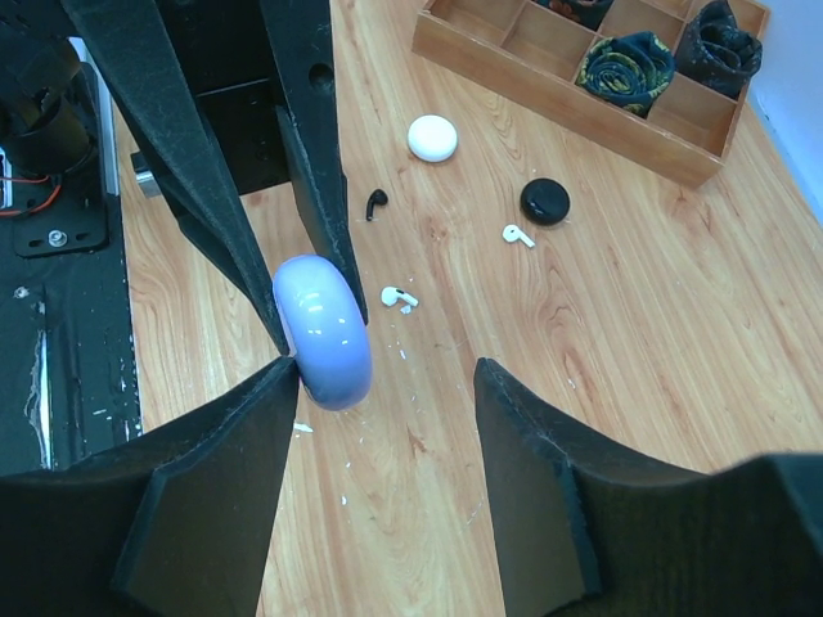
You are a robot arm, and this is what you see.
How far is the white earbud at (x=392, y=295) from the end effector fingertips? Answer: 11.5 inches
